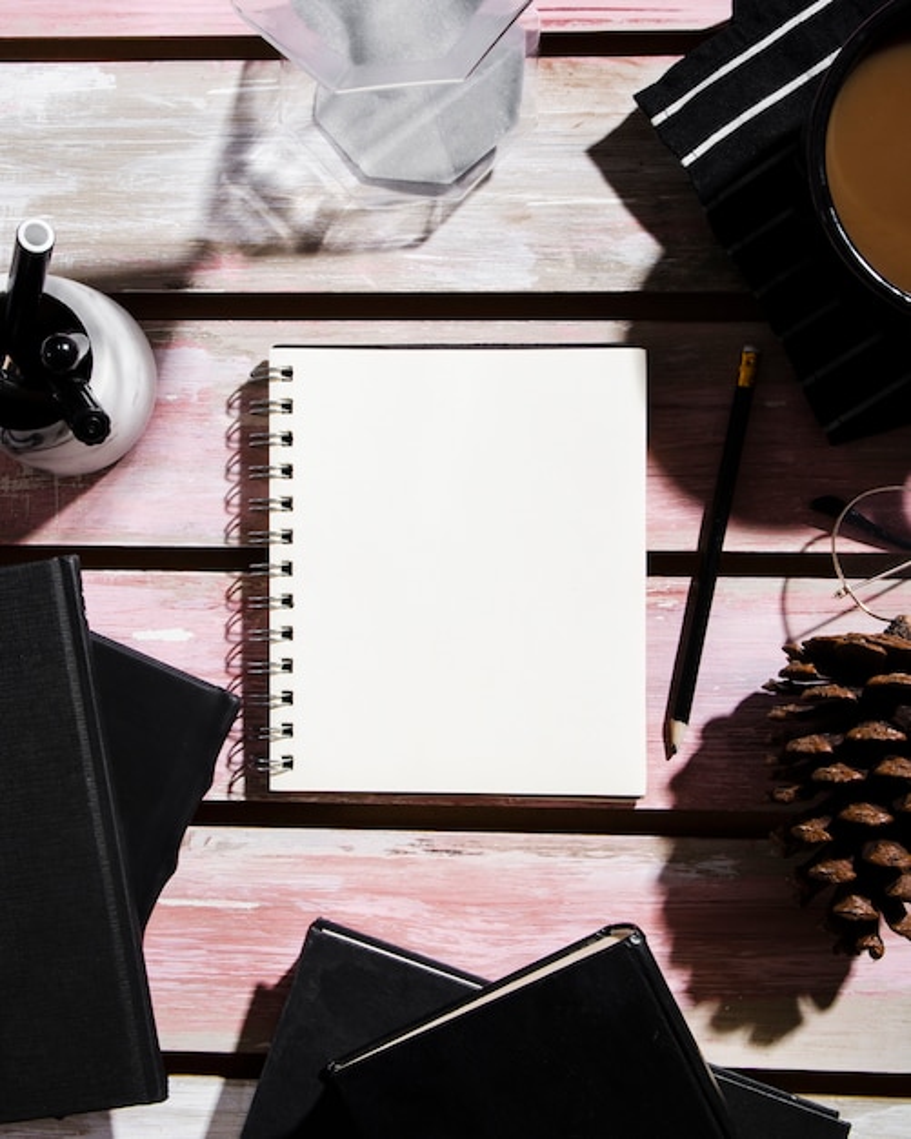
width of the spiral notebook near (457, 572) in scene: 165 millimeters.
